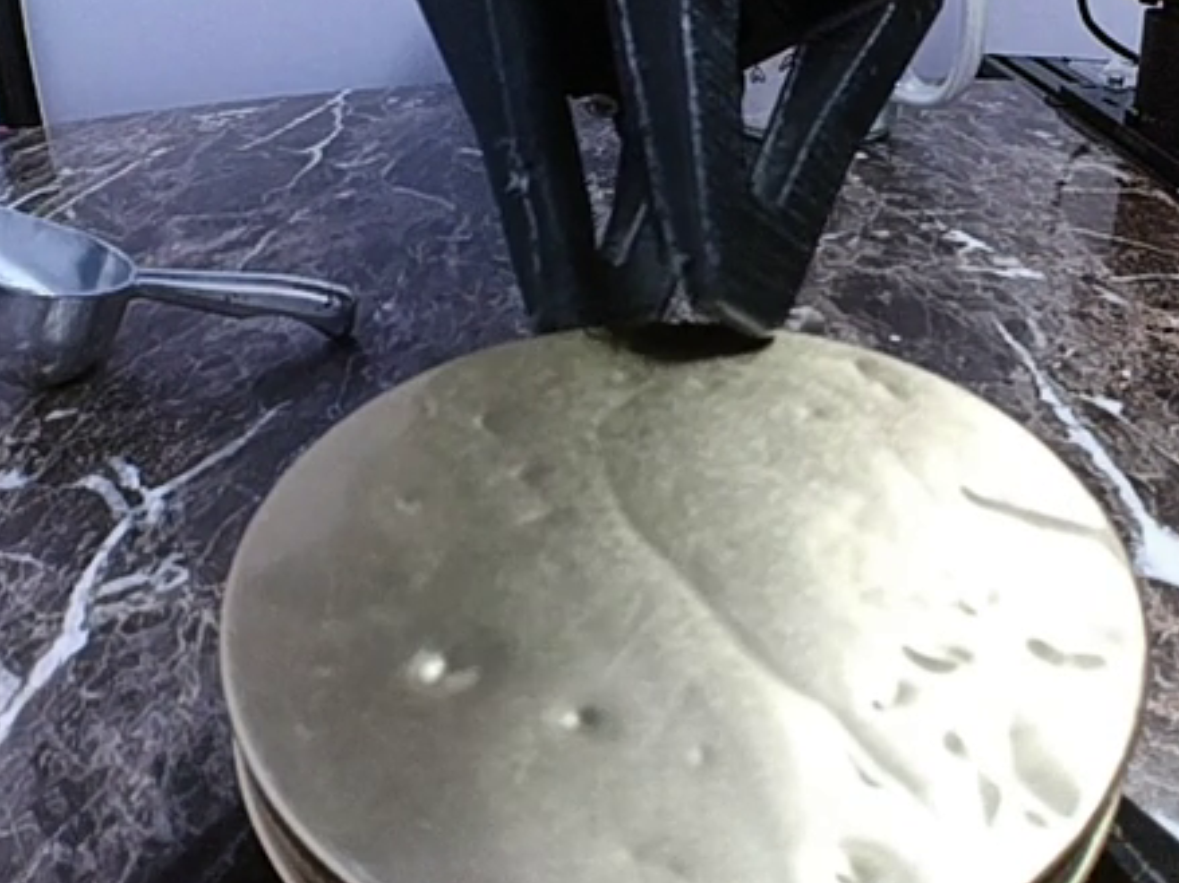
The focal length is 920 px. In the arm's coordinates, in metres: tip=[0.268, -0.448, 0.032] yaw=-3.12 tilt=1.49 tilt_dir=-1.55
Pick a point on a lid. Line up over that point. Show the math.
Lid: at (734, 666)
Where the gripper would land: (675, 825)
Error right in the image ~ 0.006 m
Error up in the image ~ -0.007 m (measured parallel to the ground, though from here the point appears above the landing spot)
Image right, in the arm's axes = (cos(yaw), sin(yaw)) = (cos(-3.12), sin(-3.12)) = (-1.000, -0.022)
Image up, in the arm's axes = (-sin(yaw), cos(yaw)) = (0.022, -1.000)
Move = error right * image right + error up * image up = 0.006 * (-1.000, -0.022) + (-0.007) * (0.022, -1.000) = (-0.006, 0.007) m
Goal = tip + move = (0.268, -0.448) + (-0.006, 0.007) = (0.262, -0.441) m
Distance to move = sqrt((-0.006)**2 + 0.007**2) = 0.009 m
Lined up before moving (within 0.02 m)? 0.009 < 0.02, so yes
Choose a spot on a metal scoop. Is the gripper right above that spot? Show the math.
Metal scoop: at (22, 293)
Where the gripper would land: (675, 825)
Error right in the image ~ -0.163 m
Error up in the image ~ 0.123 m
Image right, in the arm's axes = (cos(yaw), sin(yaw)) = (cos(-3.12), sin(-3.12)) = (-1.000, -0.022)
Image up, in the arm's axes = (-sin(yaw), cos(yaw)) = (0.022, -1.000)
Move = error right * image right + error up * image up = -0.163 * (-1.000, -0.022) + 0.123 * (0.022, -1.000) = (0.166, -0.119) m
Goal = tip + move = (0.268, -0.448) + (0.166, -0.119) = (0.434, -0.567) m
Distance to move = sqrt(0.166**2 + (-0.119)**2) = 0.204 m
Lined up (within 0.02 m)? 0.204 >= 0.02, so no
